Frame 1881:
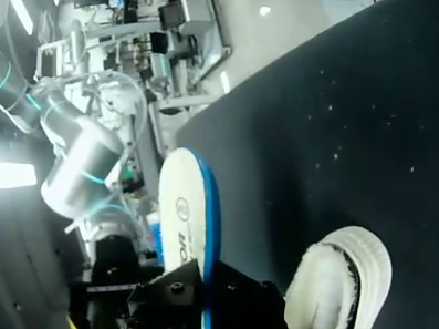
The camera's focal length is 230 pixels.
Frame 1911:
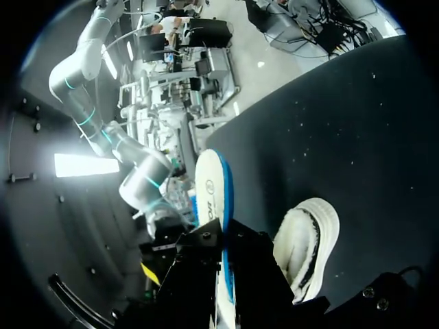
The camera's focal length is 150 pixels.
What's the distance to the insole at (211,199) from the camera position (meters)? 0.115
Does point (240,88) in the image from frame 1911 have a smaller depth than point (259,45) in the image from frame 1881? no
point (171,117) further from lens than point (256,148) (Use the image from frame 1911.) yes
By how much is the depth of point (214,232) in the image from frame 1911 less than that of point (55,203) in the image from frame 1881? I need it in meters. 0.239
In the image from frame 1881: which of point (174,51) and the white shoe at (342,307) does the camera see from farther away point (174,51)
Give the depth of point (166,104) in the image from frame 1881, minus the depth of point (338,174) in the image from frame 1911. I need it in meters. 1.148
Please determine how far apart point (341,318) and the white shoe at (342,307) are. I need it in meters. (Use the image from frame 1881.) 0.010
